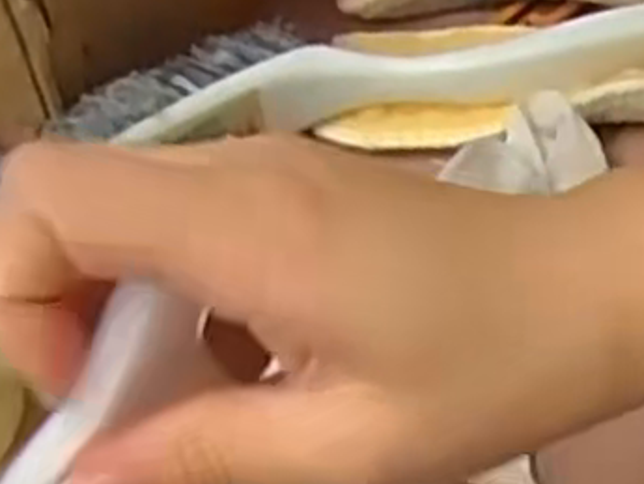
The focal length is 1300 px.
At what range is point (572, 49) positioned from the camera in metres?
0.443

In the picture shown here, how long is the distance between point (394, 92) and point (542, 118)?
0.170ft

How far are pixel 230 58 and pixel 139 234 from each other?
24.4 centimetres

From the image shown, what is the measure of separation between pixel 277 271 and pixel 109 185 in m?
0.030

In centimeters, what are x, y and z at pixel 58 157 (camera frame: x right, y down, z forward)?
(-4.2, -1.3, 21.2)

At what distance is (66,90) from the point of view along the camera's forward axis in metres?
0.449

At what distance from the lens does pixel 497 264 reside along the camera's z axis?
22.5 cm

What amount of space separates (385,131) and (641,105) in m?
0.088

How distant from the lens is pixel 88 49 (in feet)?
1.466

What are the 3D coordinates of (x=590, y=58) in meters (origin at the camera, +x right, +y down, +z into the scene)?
(0.092, -0.062, 0.444)

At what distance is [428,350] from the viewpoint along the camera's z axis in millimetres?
215

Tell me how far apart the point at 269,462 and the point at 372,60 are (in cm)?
24.0

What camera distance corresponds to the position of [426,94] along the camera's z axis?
1.476ft

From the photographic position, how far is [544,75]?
1.451 ft

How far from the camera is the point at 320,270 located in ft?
0.691

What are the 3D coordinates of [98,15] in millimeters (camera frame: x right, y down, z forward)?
(-73, -74, 437)

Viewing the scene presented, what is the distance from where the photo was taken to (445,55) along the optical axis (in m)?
0.444
